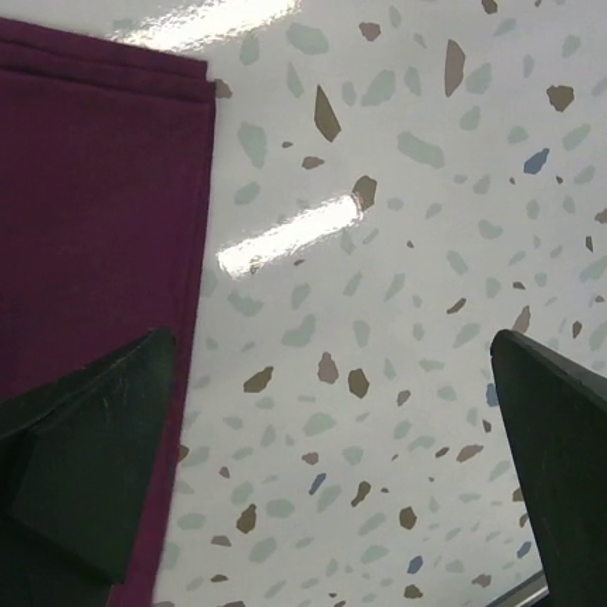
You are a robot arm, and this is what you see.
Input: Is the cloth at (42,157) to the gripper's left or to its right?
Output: Left
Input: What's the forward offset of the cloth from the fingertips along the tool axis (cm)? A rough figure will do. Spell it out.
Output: Eleven centimetres
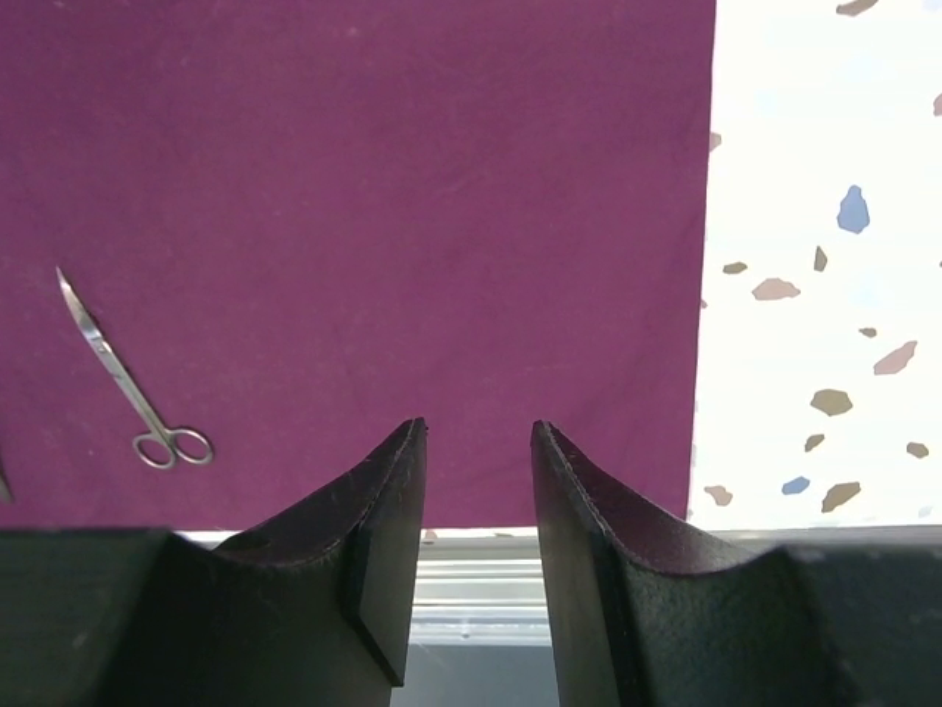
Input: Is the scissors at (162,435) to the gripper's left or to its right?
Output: Left
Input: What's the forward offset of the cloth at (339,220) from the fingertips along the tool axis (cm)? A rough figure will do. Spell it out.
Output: Fourteen centimetres
